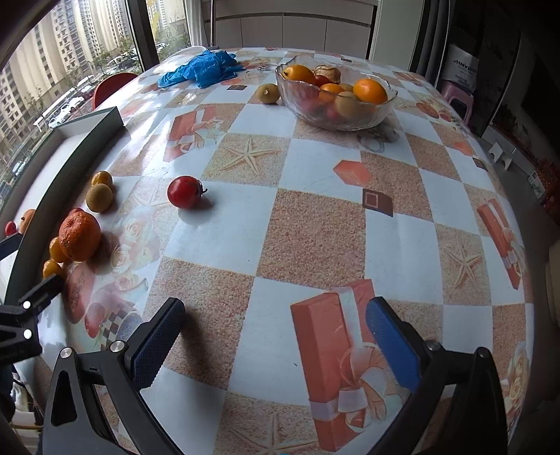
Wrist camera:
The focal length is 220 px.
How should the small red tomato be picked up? Grip it gently to avoid squashing it.
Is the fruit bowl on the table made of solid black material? No, the bowl is clear.
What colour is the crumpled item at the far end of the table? The crumpled item is blue.
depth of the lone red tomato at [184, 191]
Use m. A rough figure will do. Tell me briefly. Close to 0.13 metres.
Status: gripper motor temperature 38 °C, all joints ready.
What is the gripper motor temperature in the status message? The gripper motor temperature is 38 °C.
